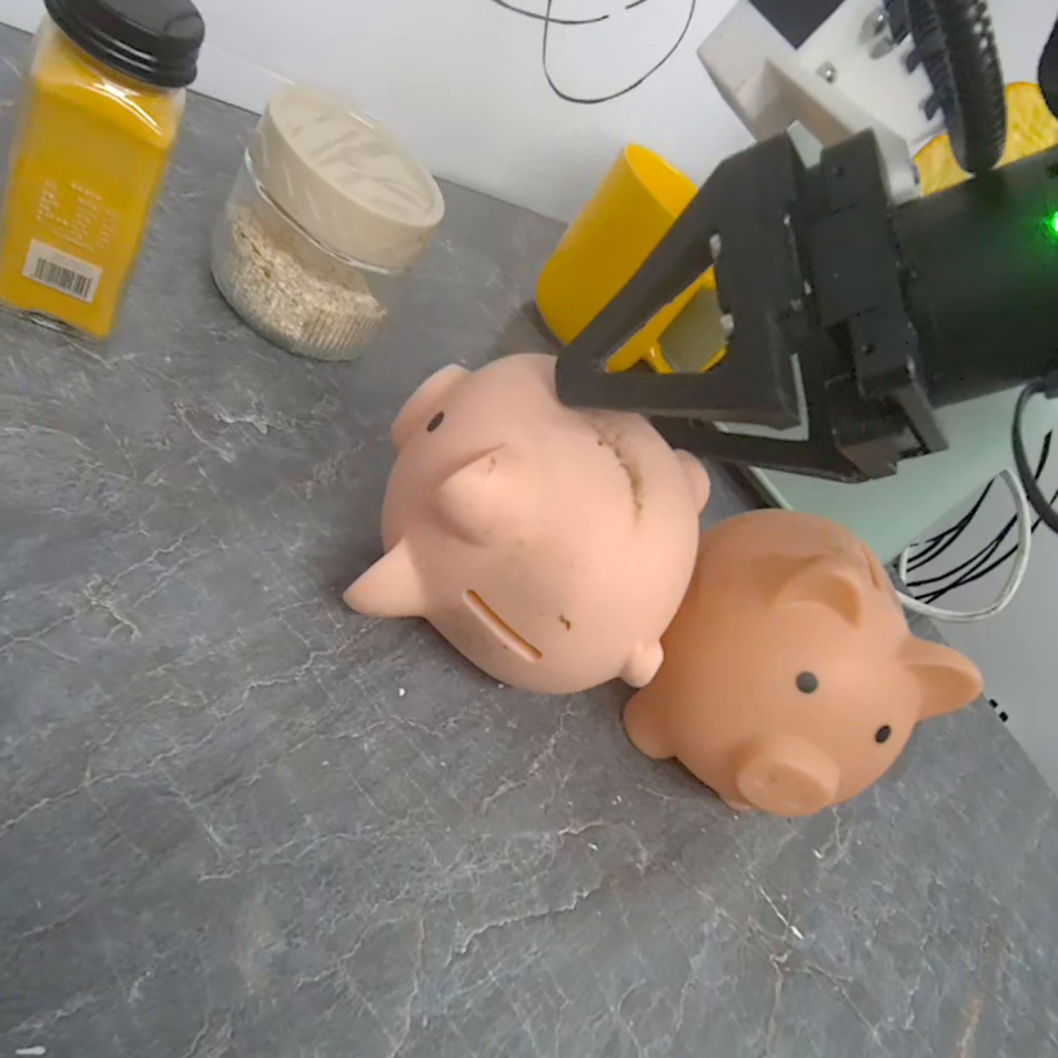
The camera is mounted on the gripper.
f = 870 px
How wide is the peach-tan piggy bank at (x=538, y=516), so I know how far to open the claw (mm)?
105 millimetres
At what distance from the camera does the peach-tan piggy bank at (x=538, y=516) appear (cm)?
26.9 centimetres
